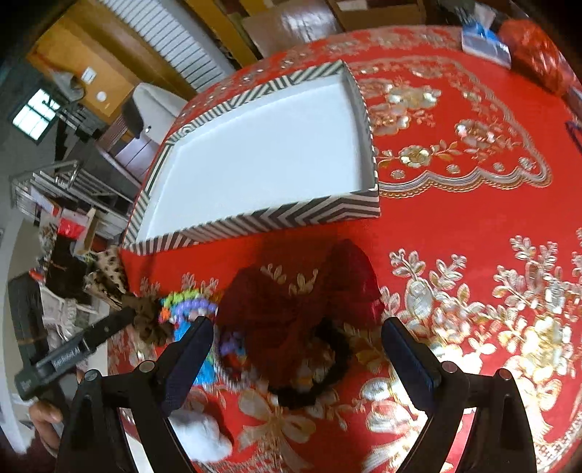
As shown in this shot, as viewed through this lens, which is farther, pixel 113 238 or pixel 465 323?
pixel 113 238

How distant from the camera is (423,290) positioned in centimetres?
13.0

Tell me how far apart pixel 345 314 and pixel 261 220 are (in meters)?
0.09

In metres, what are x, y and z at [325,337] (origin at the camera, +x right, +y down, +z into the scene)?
(0.022, 0.054, 0.146)

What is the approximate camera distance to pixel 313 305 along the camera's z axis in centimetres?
13.0

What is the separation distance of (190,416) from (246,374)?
0.217 feet

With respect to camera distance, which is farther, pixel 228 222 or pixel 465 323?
pixel 228 222

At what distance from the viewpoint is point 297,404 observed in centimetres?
12.4

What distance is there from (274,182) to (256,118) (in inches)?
5.55

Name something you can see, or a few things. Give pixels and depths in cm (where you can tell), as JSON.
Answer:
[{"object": "black hair tie", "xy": [327, 364]}, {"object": "red bow", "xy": [348, 289], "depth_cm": 13.3}, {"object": "box", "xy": [255, 222], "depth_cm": 17.3}, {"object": "beads", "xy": [189, 309], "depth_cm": 18.6}]

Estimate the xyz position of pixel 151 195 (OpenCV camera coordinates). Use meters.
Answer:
(-0.229, -0.101, 0.300)

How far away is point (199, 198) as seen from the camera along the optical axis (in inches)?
10.11

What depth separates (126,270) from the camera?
302 millimetres

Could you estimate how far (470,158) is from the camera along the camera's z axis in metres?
0.14

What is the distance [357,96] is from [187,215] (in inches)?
9.43

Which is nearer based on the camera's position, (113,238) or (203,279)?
(203,279)

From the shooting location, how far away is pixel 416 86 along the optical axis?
0.19 meters

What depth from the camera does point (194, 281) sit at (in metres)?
0.22
